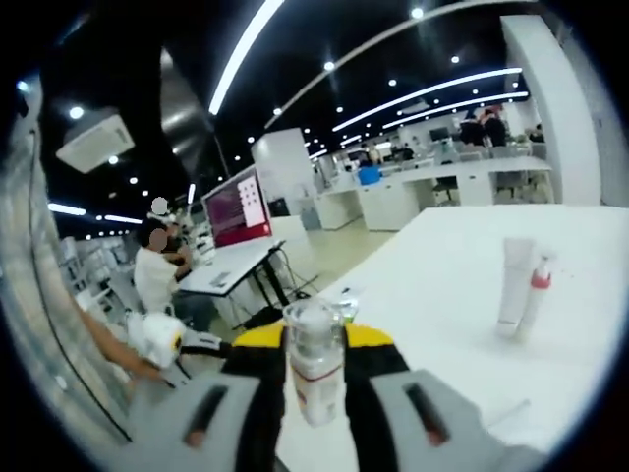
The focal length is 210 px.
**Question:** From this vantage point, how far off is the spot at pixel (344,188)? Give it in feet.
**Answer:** around 11.0ft

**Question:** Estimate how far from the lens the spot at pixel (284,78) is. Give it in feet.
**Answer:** around 8.2ft

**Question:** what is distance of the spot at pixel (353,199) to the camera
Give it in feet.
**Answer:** around 13.1ft

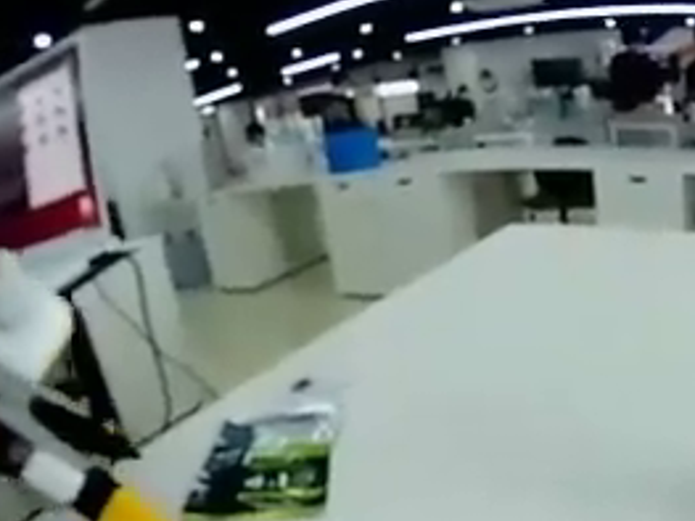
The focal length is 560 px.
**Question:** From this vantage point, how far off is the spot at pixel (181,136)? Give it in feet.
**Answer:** around 15.4ft

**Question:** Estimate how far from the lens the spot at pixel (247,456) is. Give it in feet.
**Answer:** around 1.4ft

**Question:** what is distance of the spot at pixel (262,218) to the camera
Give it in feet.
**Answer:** around 12.7ft

